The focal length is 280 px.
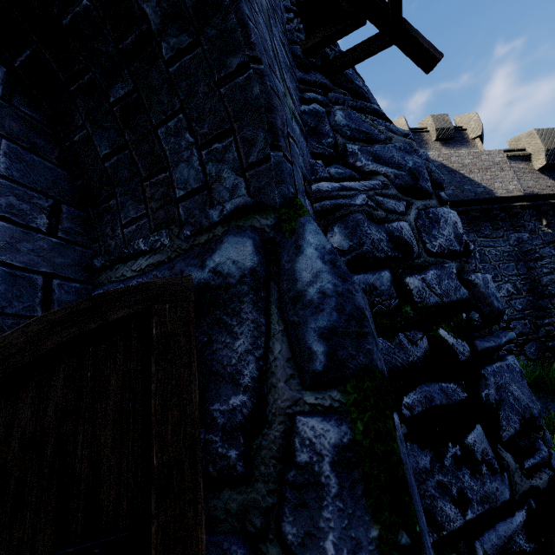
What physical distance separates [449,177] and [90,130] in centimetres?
1399

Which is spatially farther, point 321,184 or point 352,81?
point 352,81

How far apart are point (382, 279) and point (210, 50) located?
4.63ft

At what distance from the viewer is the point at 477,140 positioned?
18641 millimetres

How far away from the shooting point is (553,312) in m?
10.4

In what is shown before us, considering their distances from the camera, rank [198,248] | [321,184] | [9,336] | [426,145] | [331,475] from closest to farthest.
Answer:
1. [331,475]
2. [9,336]
3. [198,248]
4. [321,184]
5. [426,145]

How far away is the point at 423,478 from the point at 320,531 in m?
0.92

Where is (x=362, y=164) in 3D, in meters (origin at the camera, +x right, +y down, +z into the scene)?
(0.67, -0.89, 2.18)

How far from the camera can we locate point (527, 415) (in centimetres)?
175

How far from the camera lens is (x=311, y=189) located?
183 centimetres

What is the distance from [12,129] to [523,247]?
1547 cm

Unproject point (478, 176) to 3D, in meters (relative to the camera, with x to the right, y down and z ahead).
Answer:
(8.77, -4.41, 12.12)

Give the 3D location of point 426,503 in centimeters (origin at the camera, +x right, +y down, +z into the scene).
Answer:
(71, 107, 132)

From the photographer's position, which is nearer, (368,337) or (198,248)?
(368,337)

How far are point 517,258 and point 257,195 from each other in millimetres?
14450

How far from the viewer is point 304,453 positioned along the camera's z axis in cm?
77

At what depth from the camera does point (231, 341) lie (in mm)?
953

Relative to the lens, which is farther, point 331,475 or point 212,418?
point 212,418

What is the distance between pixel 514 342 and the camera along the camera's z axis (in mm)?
10250

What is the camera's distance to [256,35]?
1.06 meters

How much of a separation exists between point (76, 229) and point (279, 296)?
112 centimetres

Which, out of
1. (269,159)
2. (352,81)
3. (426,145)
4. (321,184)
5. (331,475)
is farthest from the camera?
(426,145)

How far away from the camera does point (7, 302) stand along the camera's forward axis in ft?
3.42
